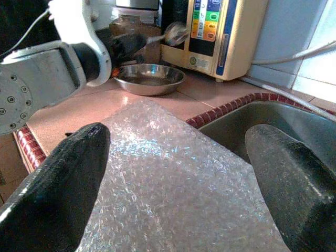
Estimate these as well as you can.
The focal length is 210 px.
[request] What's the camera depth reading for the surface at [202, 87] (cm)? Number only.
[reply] 49.4
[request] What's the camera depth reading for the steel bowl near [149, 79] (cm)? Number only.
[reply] 49.5
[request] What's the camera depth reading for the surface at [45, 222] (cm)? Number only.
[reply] 5.4
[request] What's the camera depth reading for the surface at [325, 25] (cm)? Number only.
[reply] 45.6
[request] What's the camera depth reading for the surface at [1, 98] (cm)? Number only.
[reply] 16.2
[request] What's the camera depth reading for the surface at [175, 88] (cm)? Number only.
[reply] 43.2
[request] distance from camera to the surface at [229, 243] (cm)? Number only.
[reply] 14.3
